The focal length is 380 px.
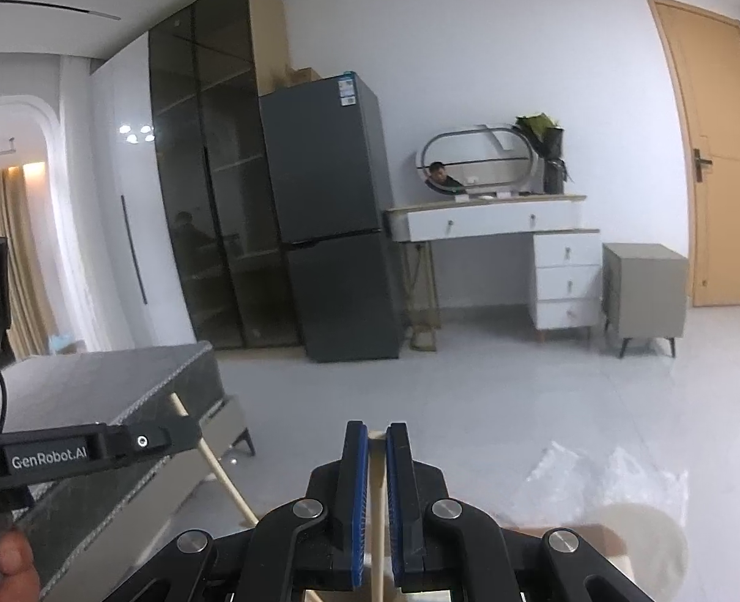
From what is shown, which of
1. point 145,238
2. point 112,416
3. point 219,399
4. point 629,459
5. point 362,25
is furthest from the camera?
point 145,238

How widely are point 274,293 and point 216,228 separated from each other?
20.02 inches

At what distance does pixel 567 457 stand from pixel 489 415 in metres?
0.370

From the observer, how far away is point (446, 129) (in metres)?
1.954

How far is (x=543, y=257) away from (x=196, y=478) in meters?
1.640

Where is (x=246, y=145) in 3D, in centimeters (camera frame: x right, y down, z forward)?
(-65.2, -83.5, 180.8)

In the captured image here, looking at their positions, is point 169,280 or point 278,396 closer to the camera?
point 278,396

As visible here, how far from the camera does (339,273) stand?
1788mm

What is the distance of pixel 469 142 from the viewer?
191.6cm

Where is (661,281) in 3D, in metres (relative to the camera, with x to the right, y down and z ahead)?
(1.257, -0.117, 1.279)

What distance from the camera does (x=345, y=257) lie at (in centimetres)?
175.7

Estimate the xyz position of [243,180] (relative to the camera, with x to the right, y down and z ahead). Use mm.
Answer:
(-675, -652, 1871)

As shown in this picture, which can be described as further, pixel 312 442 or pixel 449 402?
pixel 449 402

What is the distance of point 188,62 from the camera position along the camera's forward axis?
1.728 m

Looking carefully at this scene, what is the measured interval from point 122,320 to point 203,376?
6.001 feet

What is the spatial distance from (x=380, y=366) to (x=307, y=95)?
1358 millimetres

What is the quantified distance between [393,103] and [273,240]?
1049mm

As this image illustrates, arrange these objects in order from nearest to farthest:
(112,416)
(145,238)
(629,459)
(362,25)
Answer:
(112,416)
(629,459)
(362,25)
(145,238)

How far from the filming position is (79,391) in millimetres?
937

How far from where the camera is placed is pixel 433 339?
78.40 inches

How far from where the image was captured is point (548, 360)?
62.67 inches

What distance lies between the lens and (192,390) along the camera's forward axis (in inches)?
40.33

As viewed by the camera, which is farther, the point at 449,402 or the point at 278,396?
the point at 278,396
